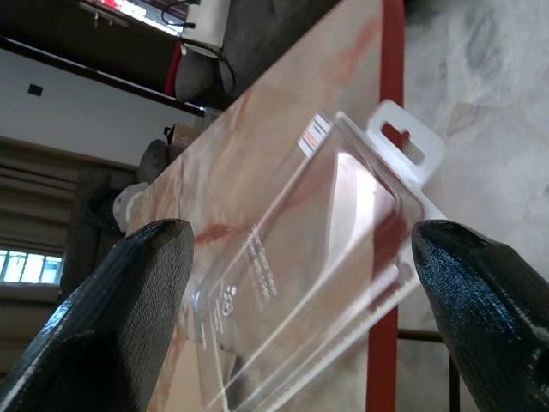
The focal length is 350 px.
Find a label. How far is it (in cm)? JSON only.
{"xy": [317, 130], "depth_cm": 21.1}
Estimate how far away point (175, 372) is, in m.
0.33
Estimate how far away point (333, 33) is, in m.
0.22
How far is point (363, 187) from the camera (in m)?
0.17
